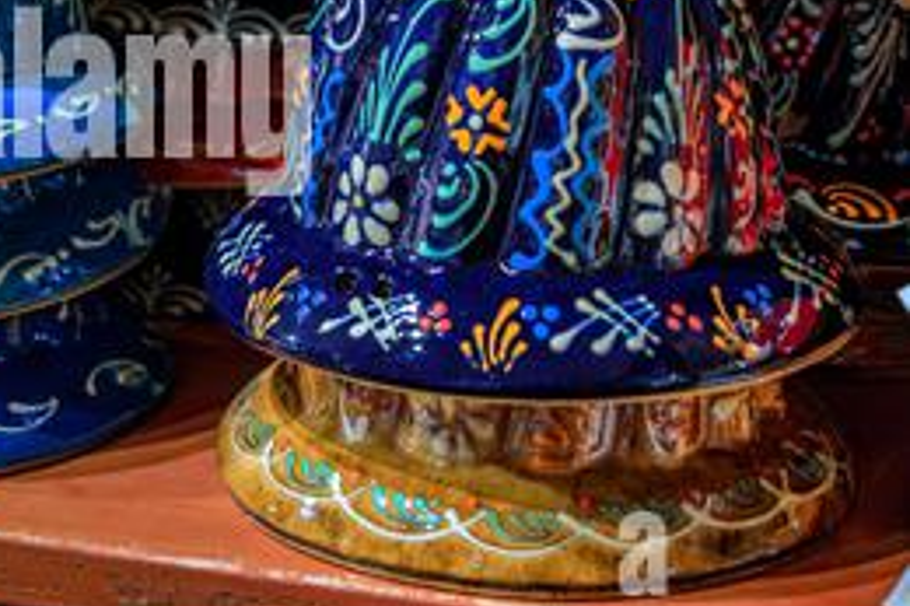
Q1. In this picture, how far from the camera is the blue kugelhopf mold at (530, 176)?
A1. 1.22 m

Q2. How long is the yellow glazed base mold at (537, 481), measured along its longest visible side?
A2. 0.23 m

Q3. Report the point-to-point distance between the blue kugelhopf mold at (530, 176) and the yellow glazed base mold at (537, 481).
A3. 0.11 m

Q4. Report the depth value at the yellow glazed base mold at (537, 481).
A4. 1.25 m

